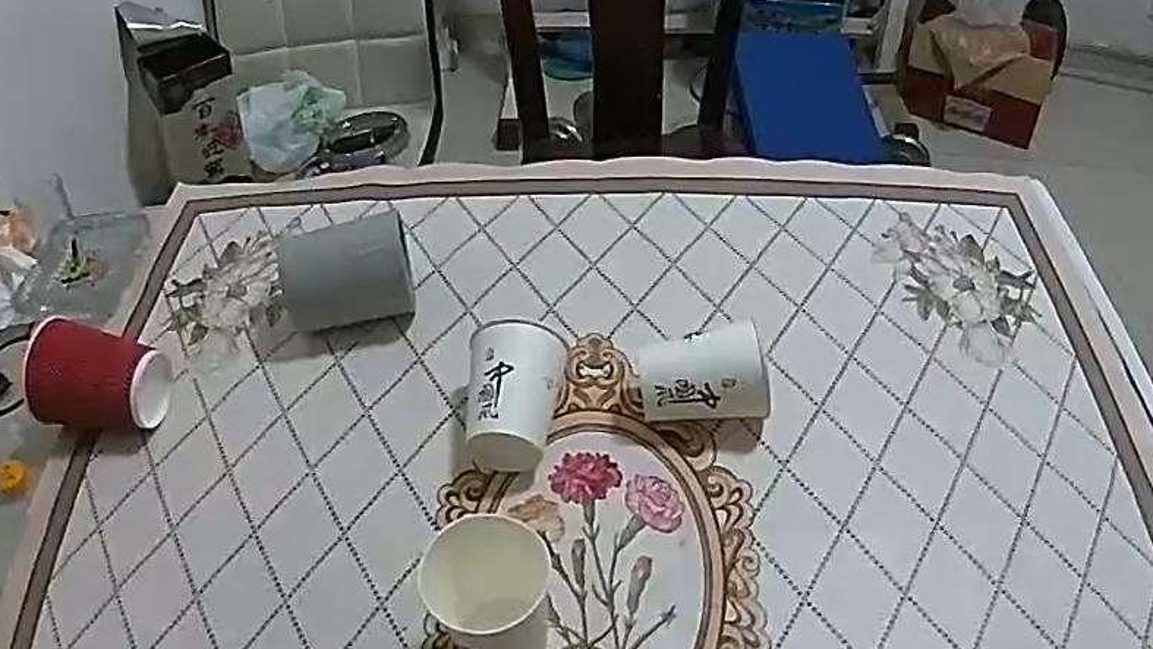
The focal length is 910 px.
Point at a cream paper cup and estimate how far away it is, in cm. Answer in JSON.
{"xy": [490, 595], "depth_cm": 50.6}
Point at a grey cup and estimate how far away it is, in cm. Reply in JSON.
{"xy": [346, 287], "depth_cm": 66.2}
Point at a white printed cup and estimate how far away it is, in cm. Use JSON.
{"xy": [512, 394], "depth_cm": 60.0}
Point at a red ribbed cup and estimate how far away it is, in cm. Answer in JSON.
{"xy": [94, 375], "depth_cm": 57.7}
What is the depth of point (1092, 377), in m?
0.729
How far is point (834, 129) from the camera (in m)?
1.859
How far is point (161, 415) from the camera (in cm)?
63.5
